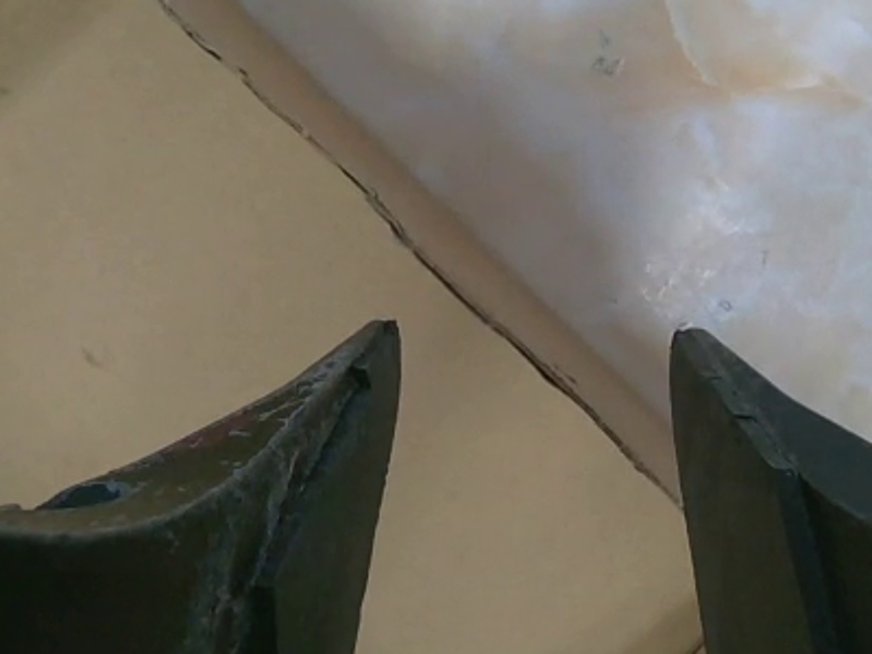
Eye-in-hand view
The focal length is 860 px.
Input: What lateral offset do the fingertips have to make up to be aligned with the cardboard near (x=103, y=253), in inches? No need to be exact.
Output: Left by 4 inches
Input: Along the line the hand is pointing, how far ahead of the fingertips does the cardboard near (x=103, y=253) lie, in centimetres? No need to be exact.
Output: 5 centimetres
